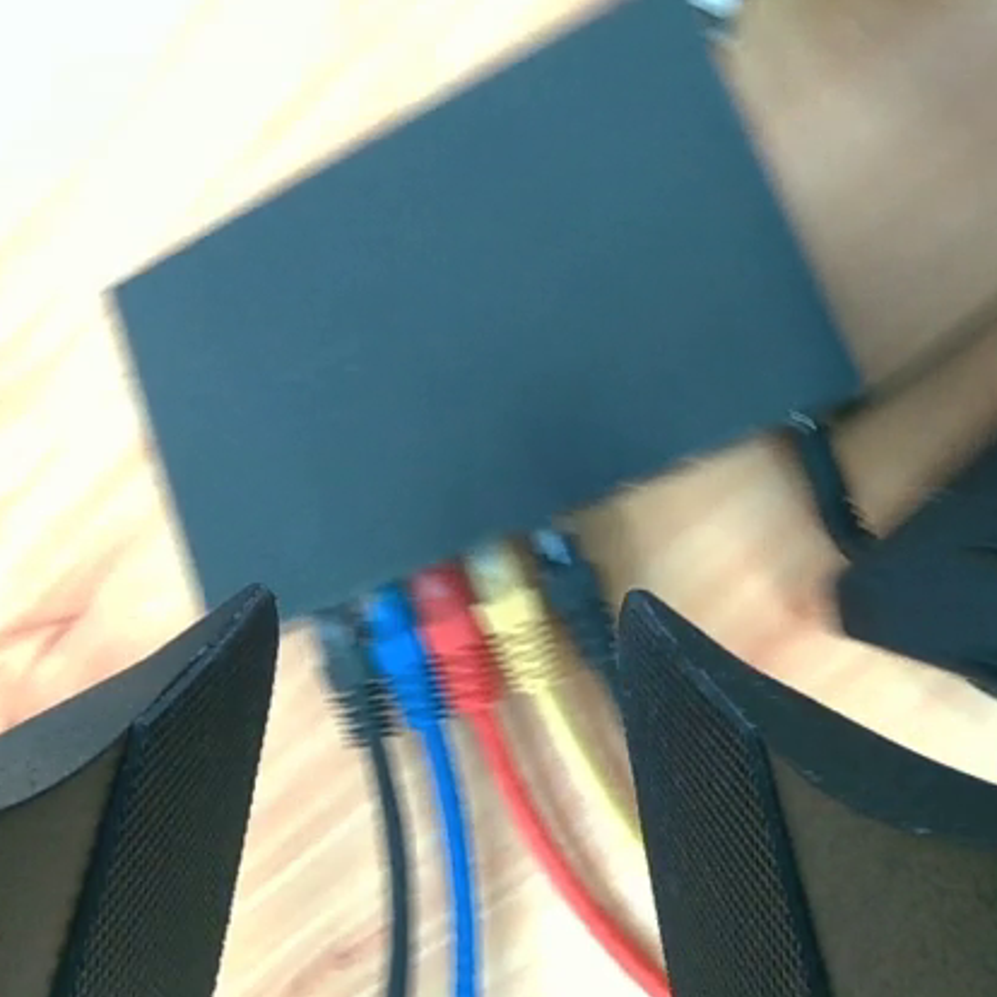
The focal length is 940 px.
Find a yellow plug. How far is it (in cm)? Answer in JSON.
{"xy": [514, 617], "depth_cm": 21.0}
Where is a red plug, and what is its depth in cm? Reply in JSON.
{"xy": [453, 641], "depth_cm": 21.5}
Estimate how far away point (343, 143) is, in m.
0.251
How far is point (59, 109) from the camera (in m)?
0.287
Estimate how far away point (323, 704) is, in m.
0.245
